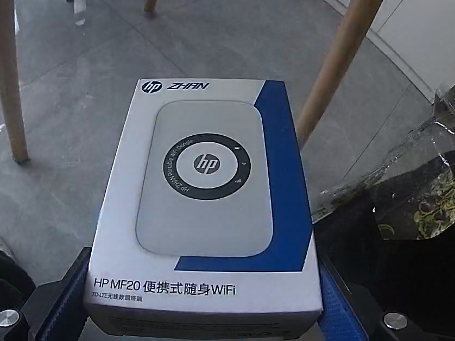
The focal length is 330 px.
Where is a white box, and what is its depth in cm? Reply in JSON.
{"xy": [203, 243], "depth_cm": 10.1}
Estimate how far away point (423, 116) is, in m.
1.05
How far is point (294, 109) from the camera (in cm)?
90.4
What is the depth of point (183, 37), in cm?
93.9
